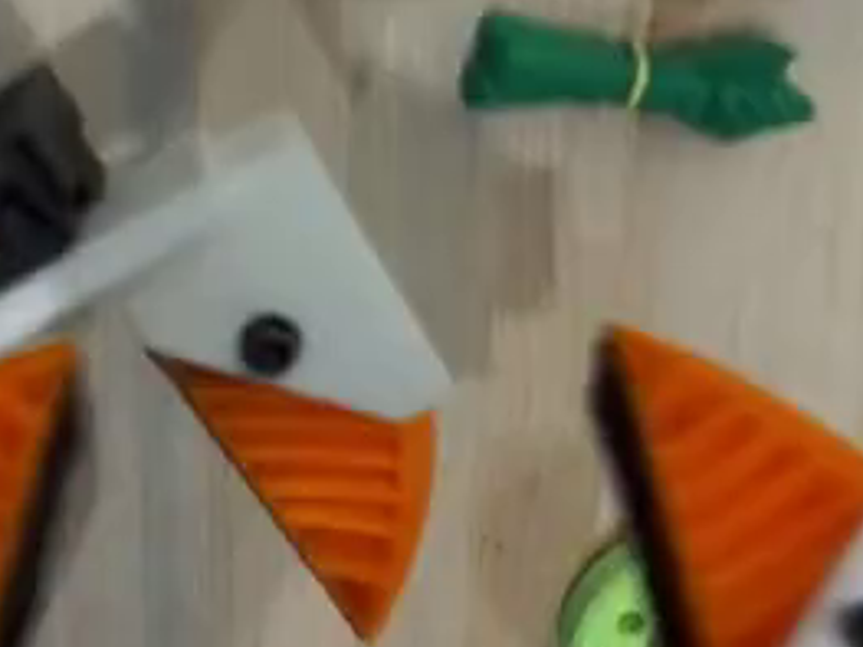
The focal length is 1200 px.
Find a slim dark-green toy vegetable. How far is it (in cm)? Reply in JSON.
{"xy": [710, 83], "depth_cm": 35.0}
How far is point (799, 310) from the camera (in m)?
0.404
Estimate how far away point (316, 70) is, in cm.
36.4
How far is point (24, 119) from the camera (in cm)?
18.1
